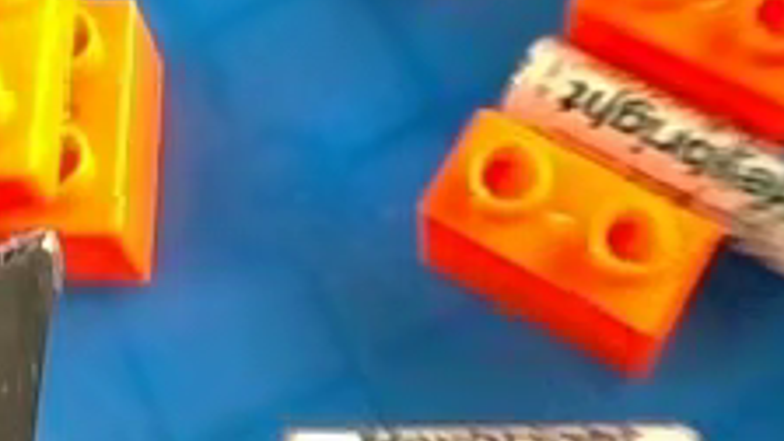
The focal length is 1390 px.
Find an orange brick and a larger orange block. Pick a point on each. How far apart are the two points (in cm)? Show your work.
Orange brick: pixel (530, 225), depth ≈ 16.0 cm
Larger orange block: pixel (719, 26), depth ≈ 16.8 cm
Offset across the image ≈ 3.4 cm
Depth offset = 16.8 − 16.0 = 0.8 cm
Distance = √(offset across the image² + depth offset²) = √(3.4² + 0.8²) = 3.5 cm
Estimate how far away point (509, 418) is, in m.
0.167
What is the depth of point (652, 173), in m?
0.170
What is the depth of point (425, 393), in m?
0.168
